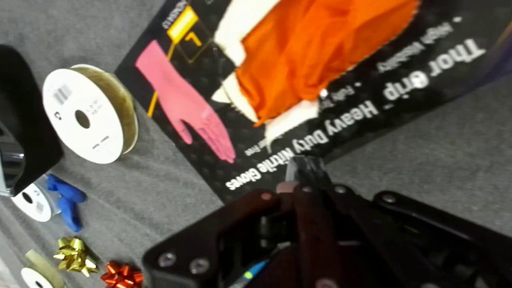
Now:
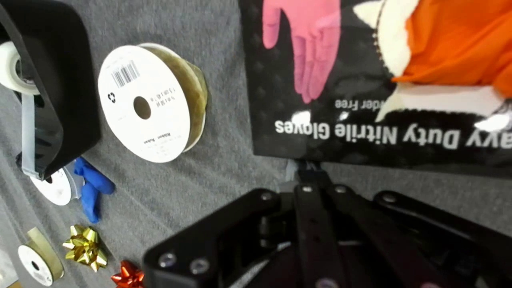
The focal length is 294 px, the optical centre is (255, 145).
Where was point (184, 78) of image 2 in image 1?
[109, 87]
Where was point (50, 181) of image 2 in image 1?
[30, 201]
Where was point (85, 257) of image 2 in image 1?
[75, 264]
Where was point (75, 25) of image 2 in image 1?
[16, 61]
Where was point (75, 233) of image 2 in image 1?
[62, 244]
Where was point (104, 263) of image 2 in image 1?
[93, 267]
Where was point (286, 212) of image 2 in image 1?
on the gripper
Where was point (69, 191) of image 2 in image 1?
[48, 206]
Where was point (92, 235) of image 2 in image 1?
[78, 243]
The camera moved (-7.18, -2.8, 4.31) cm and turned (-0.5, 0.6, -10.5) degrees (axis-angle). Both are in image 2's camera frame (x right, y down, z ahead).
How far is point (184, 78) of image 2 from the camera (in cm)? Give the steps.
Match in image 1: (109, 87)
Lens distortion: small
Corrected for the turn = (109, 87) rotated by (0.5, -0.6, 10.5) degrees = (118, 58)
Shift in x = 118 − 184 = -66 px
Pixels from centre = 118 − 255 = -137 px
Depth = (focal length × move right − pixels from centre × move ahead) ÷ shift = (294 × (-7.18) − (-137) × 4.31) ÷ (-66) = (-2110.92 − (-590.47)) ÷ (-66) = -1520.45 ÷ (-66) = 23.0 cm
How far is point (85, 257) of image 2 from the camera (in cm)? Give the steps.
Match in image 1: (75, 264)
Lens distortion: small
Corrected for the turn = (75, 264) rotated by (0.5, -0.6, 10.5) degrees = (53, 227)
Shift in x = 53 − 85 = -32 px
Pixels from centre = 53 − 255 = -202 px
Depth = (focal length × move right − pixels from centre × move ahead) ÷ shift = (294 × (-7.18) − (-202) × 4.31) ÷ (-32) = (-2110.92 − (-870.62)) ÷ (-32) = -1240.3 ÷ (-32) = 38.8 cm
